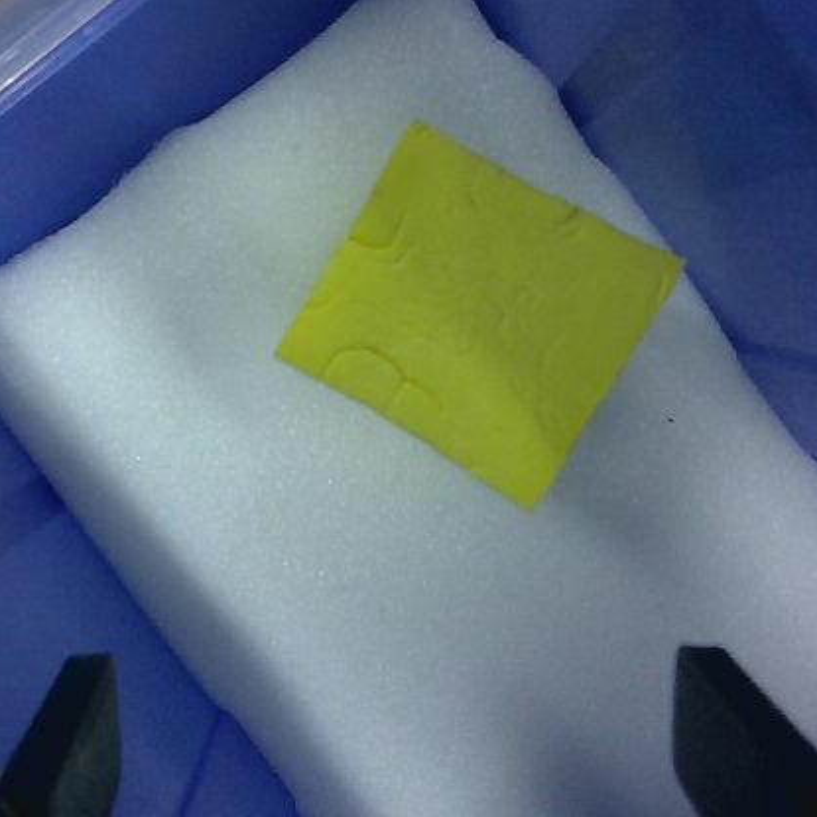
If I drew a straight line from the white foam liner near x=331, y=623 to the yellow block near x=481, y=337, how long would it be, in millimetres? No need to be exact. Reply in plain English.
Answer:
Estimated: 107 millimeters.
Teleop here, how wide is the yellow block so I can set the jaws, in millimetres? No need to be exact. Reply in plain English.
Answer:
Probably around 61 millimeters.
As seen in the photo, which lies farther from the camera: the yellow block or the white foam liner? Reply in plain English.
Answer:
The farther one is the white foam liner.
